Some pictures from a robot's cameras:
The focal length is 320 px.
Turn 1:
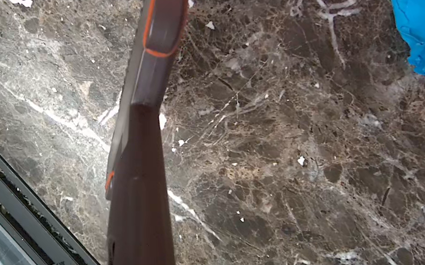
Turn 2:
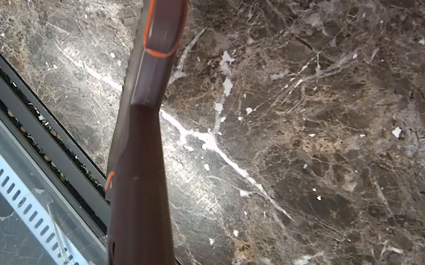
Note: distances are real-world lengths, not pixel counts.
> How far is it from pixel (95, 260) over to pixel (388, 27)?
0.356 m
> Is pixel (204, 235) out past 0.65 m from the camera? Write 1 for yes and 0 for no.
0
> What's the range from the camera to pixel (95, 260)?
0.358 m
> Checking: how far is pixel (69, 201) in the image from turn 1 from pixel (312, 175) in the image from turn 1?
0.252 m
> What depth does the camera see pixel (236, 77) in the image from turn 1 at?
0.318 m
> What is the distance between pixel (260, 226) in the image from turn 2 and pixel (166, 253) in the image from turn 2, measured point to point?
0.253 m
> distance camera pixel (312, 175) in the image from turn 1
0.337 m
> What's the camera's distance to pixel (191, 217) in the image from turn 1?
0.340 m
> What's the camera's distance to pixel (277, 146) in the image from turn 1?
0.331 m
